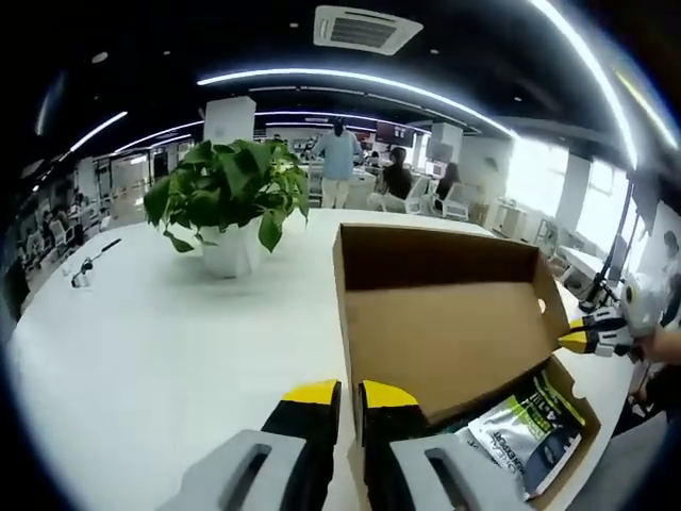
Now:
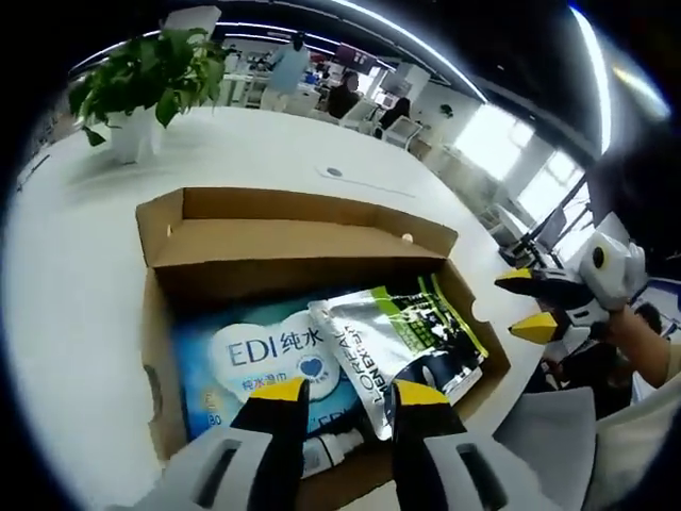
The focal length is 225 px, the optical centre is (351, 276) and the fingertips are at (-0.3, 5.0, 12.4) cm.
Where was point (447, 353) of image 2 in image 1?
[558, 432]
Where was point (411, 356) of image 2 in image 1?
[537, 442]
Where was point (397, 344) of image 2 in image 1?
[527, 436]
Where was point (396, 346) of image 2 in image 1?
[527, 438]
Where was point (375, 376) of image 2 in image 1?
[516, 463]
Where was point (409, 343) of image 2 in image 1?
[534, 433]
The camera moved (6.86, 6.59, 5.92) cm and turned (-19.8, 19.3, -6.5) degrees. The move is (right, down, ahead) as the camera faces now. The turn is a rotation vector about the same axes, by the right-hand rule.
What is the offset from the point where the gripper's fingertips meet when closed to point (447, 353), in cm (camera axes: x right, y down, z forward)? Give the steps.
Same point in image 1: (558, 432)
Lens distortion: too large to triangulate
Depth by eye ≈ 18.2 cm
Right of the camera ≈ 8.7 cm
Down from the camera ≈ 7.0 cm
From the fingertips = (right, down, depth) − fingertips = (8.7, 7.0, 18.2) − (-0.3, 5.0, 12.4) = (9.0, 2.0, 5.8) cm
If I closed now, would that point be between the fingertips? no
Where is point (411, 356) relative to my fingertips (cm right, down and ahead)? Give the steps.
Same point in image 1: (537, 442)
Lens distortion: too large to triangulate
Depth by eye ≈ 16.9 cm
Right of the camera ≈ 4.9 cm
Down from the camera ≈ 6.4 cm
From the fingertips = (right, down, depth) − fingertips = (4.9, 6.4, 16.9) − (-0.3, 5.0, 12.4) = (5.2, 1.4, 4.5) cm
If I closed now, would that point be between the fingertips? no
